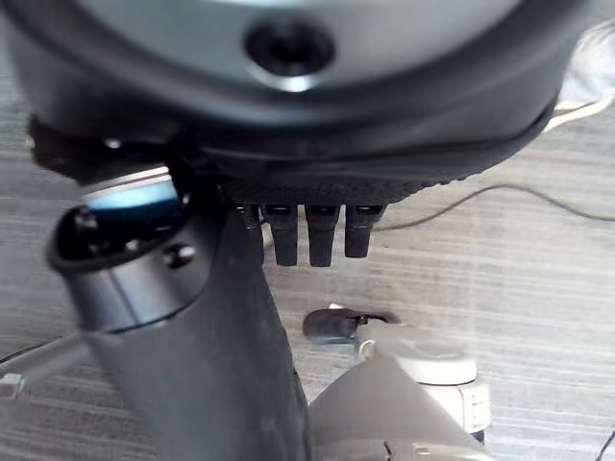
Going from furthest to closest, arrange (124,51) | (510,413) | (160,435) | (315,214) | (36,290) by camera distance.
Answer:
(36,290), (510,413), (315,214), (160,435), (124,51)

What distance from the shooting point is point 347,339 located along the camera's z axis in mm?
554

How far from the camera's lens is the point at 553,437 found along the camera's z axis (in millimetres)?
551

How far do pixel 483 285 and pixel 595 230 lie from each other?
0.856 feet

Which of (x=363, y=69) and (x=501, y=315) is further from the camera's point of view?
(x=501, y=315)

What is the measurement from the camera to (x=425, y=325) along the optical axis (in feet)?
1.919

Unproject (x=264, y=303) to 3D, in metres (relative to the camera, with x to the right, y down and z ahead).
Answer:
(-0.011, 0.017, 0.078)

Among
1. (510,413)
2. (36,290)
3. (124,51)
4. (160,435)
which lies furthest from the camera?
(36,290)

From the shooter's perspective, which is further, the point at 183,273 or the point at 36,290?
the point at 36,290

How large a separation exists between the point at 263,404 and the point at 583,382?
2.531ft

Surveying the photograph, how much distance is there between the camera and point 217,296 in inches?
2.41

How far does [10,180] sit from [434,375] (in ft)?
3.147

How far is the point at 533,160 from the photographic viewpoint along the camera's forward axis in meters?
0.618

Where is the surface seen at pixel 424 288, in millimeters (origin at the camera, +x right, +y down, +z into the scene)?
(243, 99, 596)

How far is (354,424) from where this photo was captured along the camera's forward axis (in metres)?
0.172

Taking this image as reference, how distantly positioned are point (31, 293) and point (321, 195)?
0.839 metres

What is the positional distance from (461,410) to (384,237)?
0.396 meters

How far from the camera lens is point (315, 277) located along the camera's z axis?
611 millimetres

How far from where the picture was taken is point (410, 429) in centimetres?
16.2

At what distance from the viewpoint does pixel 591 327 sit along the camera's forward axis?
571 millimetres

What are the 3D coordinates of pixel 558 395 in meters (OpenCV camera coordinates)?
(0.494, 0.303, 0.559)
